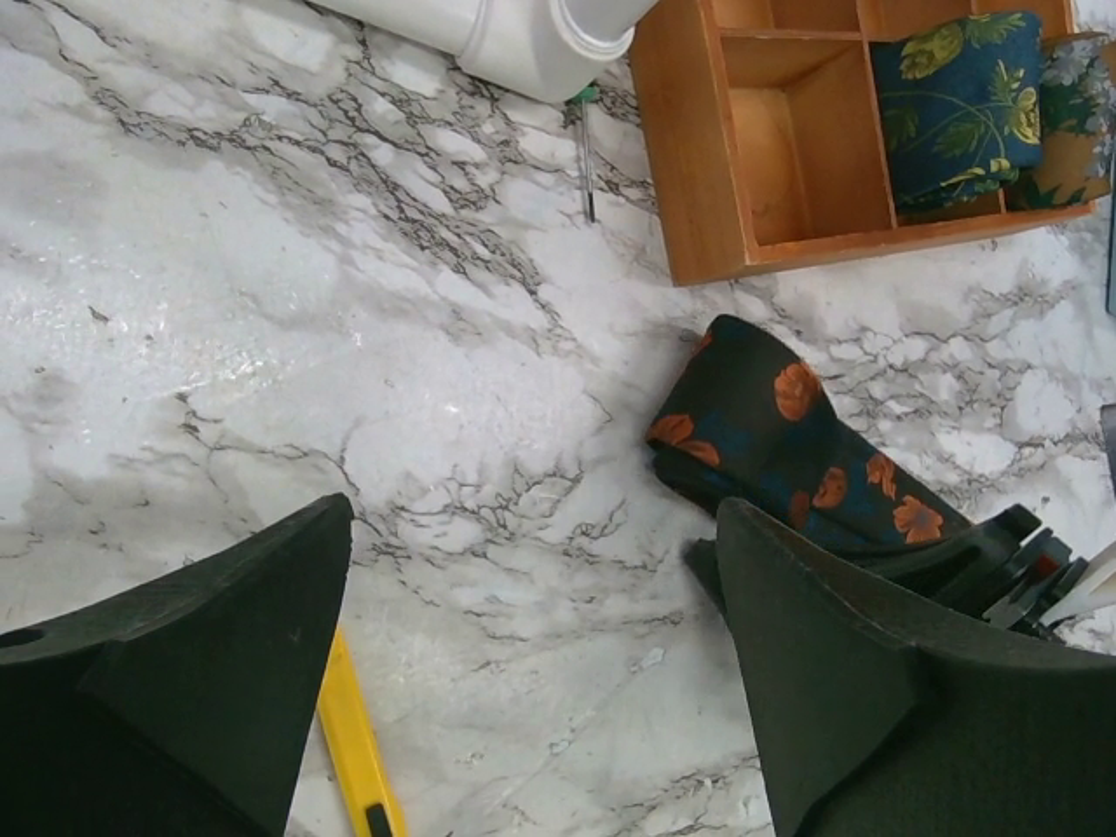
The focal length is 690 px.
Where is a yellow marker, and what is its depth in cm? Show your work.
Location: (370, 801)
Edges: (328, 746), (371, 732)
Size in pixels = √((371 − 328)² + (746 − 732)²) = 45 px
True size ≈ 1.5 cm
Distance from the camera = focal length × true size / size in pixels = 690 × 1.5 / 45 = 23.0 cm
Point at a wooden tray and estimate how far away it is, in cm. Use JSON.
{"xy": [757, 91], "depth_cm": 32.2}
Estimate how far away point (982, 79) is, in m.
0.272
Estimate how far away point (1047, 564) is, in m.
0.213
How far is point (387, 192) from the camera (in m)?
0.246
